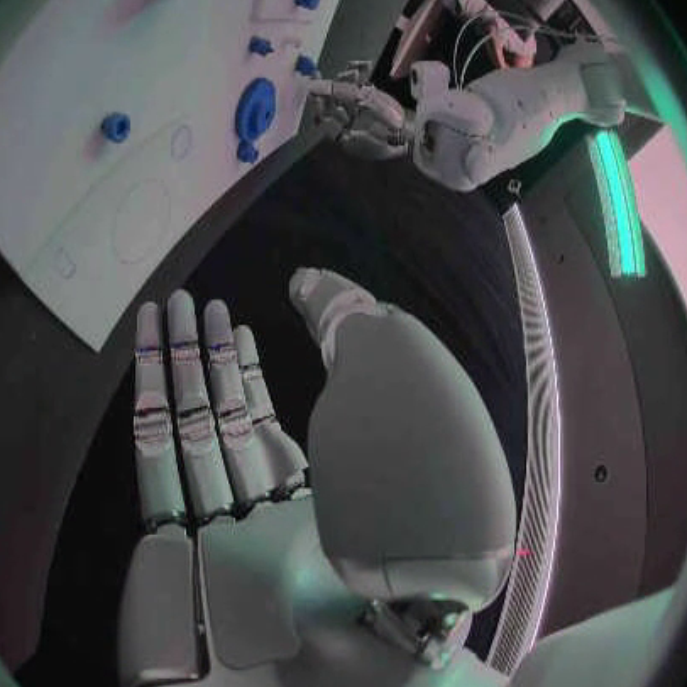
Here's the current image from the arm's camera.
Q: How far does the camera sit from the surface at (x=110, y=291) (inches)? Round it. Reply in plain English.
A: The surface at (x=110, y=291) lies at roughly 5 in from the camera.
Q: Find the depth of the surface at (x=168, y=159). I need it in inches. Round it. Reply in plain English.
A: Relative to the camera, the surface at (x=168, y=159) sits at a depth of 5 in.
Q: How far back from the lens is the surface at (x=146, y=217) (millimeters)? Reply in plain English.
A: In this image, the depth of the surface at (x=146, y=217) is roughly 136 mm.
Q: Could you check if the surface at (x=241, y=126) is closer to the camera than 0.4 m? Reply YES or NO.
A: YES
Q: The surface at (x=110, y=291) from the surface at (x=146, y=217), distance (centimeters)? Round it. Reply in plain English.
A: As the crow flies, the surface at (x=110, y=291) to the surface at (x=146, y=217) is 6 cm.
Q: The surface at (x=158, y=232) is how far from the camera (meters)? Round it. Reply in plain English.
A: Seen from the camera, the surface at (x=158, y=232) lies at a depth of 0.16 m.
